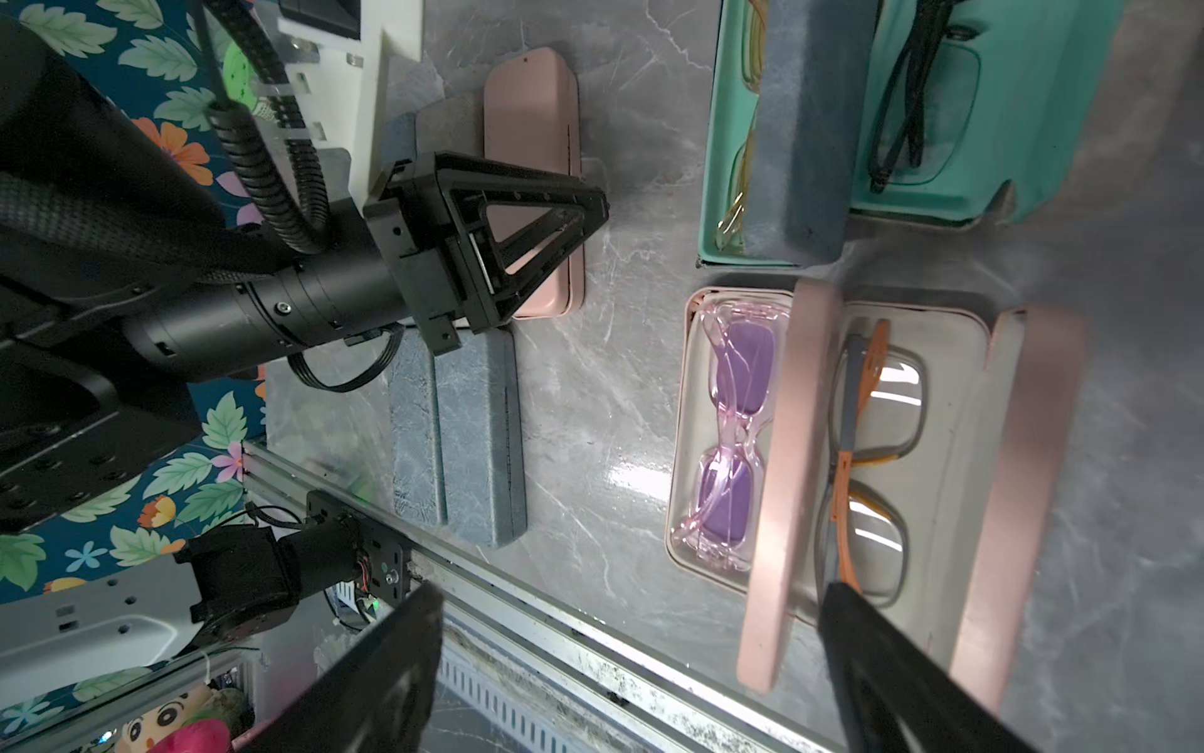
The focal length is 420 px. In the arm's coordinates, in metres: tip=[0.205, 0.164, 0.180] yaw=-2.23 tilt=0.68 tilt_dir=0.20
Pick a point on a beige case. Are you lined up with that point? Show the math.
Beige case: pixel (950, 492)
Where the gripper would land if lowered straight down: (777, 453)
Error right in the image ≈ 0.078 m
Error up in the image ≈ -0.006 m
Image right, in the arm's axes = (cos(yaw), sin(yaw)) = (cos(-2.23), sin(-2.23)) = (-0.612, -0.790)
Image up, in the arm's axes = (-sin(yaw), cos(yaw)) = (0.790, -0.612)
Move = error right × image right + error up × image up = 0.078 × (-0.612, -0.790) + (-0.006) × (0.790, -0.612) = (-0.052, -0.058) m
Goal = tip + move = (0.205, 0.164) + (-0.052, -0.058) = (0.153, 0.106) m
Distance to move = √((-0.052)² + (-0.058)²) = 0.078 m
Lined up (within 0.02 m)? 0.078 ≥ 0.02, so no
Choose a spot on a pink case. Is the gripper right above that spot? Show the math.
Pink case: pixel (533, 118)
Where the gripper would land if lowered straight down: (777, 453)
Error right in the image ≈ -0.152 m
Error up in the image ≈ 0.200 m
Image right, in the arm's axes = (cos(yaw), sin(yaw)) = (cos(-2.23), sin(-2.23)) = (-0.612, -0.790)
Image up, in the arm's axes = (-sin(yaw), cos(yaw)) = (0.790, -0.612)
Move = error right × image right + error up × image up = -0.152 × (-0.612, -0.790) + 0.200 × (0.790, -0.612) = (0.251, -0.002) m
Goal = tip + move = (0.205, 0.164) + (0.251, -0.002) = (0.456, 0.162) m
Distance to move = √(0.251² + (-0.002)²) = 0.251 m
Lined up (within 0.02 m)? 0.251 ≥ 0.02, so no
